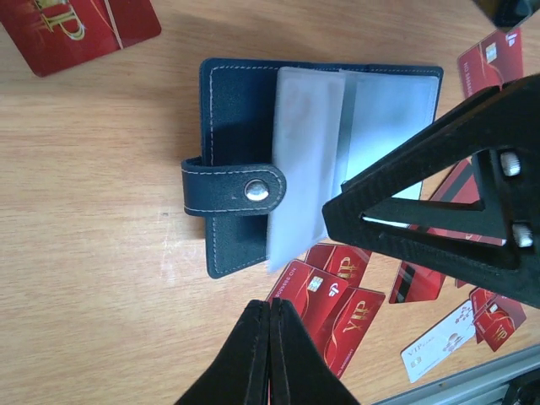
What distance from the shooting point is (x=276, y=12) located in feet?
0.513

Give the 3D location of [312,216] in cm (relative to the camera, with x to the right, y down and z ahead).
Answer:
(2.4, 0.9, 17.5)

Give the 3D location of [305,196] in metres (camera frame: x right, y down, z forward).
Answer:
(0.019, -0.002, 0.163)

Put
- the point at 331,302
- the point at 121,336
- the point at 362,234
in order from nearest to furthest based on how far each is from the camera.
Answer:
1. the point at 362,234
2. the point at 121,336
3. the point at 331,302

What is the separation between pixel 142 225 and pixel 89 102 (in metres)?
0.062

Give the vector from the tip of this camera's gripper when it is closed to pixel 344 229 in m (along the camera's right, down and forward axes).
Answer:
(0.029, -0.023, 0.033)

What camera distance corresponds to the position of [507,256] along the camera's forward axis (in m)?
0.102

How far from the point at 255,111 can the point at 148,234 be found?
84 mm

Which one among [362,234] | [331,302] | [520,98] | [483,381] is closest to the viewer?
[520,98]

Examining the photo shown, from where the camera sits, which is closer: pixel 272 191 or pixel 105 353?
pixel 272 191

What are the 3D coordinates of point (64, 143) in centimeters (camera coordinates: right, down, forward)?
(-8.8, -2.4, 14.2)

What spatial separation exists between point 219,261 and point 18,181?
9.5 centimetres

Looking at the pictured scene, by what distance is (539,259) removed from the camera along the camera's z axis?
9.1 cm

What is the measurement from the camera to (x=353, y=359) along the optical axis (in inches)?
10.75

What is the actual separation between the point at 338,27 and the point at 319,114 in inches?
2.12

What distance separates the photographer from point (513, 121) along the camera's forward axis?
0.085 m

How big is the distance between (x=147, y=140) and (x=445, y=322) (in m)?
0.306

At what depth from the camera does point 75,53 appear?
0.132m

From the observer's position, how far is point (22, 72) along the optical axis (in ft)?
0.421

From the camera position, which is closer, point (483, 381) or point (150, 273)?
point (150, 273)

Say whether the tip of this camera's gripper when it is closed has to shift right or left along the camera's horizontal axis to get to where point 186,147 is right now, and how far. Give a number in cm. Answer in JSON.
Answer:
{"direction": "left", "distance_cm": 4.0}

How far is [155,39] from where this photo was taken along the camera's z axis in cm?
14.1

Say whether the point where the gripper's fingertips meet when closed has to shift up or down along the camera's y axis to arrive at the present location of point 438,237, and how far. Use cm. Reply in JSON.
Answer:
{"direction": "up", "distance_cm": 2.1}

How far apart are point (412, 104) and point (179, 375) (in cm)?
22.0

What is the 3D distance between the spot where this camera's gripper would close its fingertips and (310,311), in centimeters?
14.7

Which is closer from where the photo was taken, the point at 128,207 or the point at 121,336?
the point at 128,207

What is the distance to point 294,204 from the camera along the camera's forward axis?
15.8 centimetres
